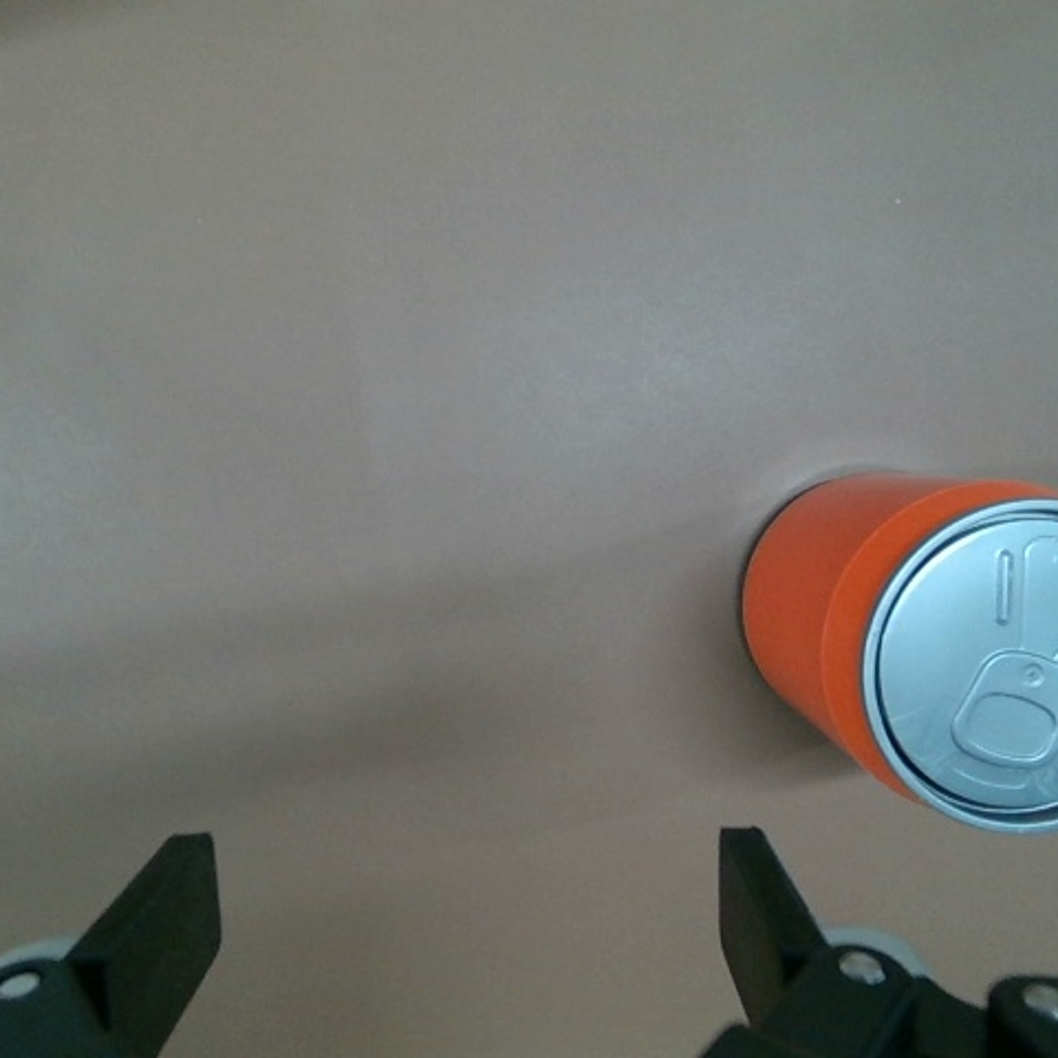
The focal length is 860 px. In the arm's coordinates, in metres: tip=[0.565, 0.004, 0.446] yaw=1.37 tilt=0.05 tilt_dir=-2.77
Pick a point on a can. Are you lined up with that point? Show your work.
Can: pixel (962, 653)
Spot straight below the gripper: (522, 570)
Gap right in the picture ≈ 0.217 m
Gap up in the picture ≈ -0.020 m
Picture right, in the arm's axes = (cos(yaw), sin(yaw)) = (cos(1.37), sin(1.37)) = (0.199, 0.980)
Picture up, in the arm's axes = (-sin(yaw), cos(yaw)) = (-0.980, 0.199)
Move = gap right × picture right + gap up × picture up = 0.217 × (0.199, 0.980) + (-0.020) × (-0.980, 0.199) = (0.063, 0.209) m
Goal = tip + move = (0.565, 0.004) + (0.063, 0.209) = (0.628, 0.213) m
Distance to move = √(0.063² + 0.209²) = 0.218 m
Lined up (within 0.02 m)? 0.218 ≥ 0.02, so no
